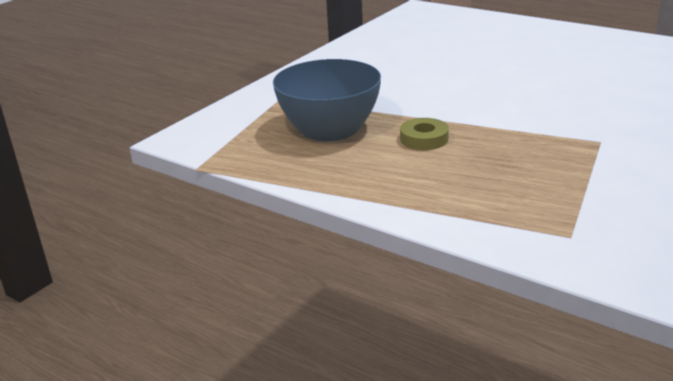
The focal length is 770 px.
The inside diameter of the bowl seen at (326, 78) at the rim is 15.8 centimetres.
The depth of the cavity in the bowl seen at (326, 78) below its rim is 7.8 centimetres.
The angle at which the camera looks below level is 30°.
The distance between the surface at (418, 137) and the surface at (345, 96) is 17.5 centimetres.
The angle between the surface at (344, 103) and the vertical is 7°.
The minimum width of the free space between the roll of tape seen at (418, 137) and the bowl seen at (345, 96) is 4.9 centimetres.
